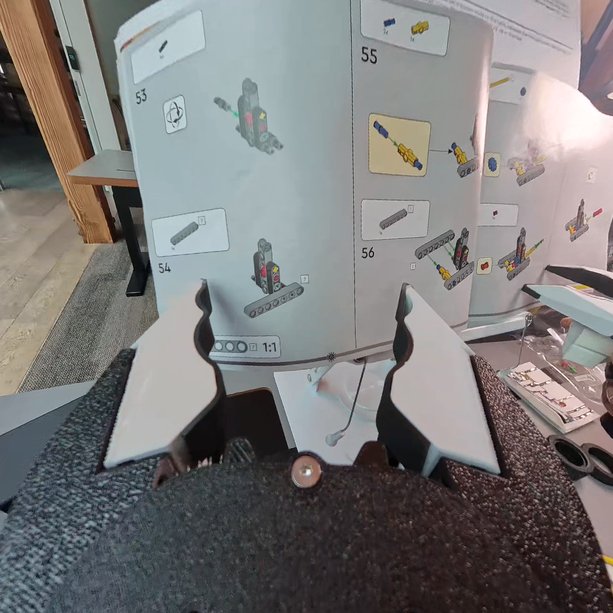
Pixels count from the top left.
**Distance of the instruction booklet located at (252, 172) relative to the flat white sticker sheet located at (547, 401)? Reply in plain English.**
It's about 0.483 m.

**Between the grey worktop located at (590, 491) and the white stand located at (315, 391), how far is it? Reply in plain English.**
Somewhere around 0.323 m.

**Compute the depth of the wooden post located at (49, 116) in camera coordinates. Reply in plain English.**
It's 1.495 m away.

**Camera-to-flat white sticker sheet located at (547, 401) range? Reply in plain English.**
Around 0.366 m.

**Depth reading at the grey worktop located at (590, 491)? Reply in plain English.**
Somewhere near 0.286 m.

**How far away does the white stand located at (315, 391) sit from the point where this was shot? Reply in plain English.**
I'd estimate 0.337 m.

